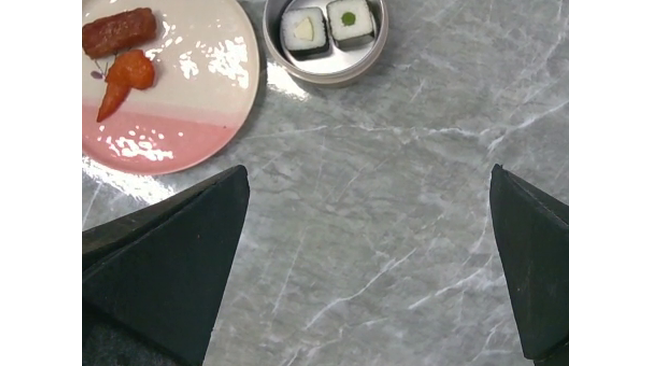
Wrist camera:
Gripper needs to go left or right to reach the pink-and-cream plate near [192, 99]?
left
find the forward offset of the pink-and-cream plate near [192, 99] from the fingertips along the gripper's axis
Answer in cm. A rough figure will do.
20
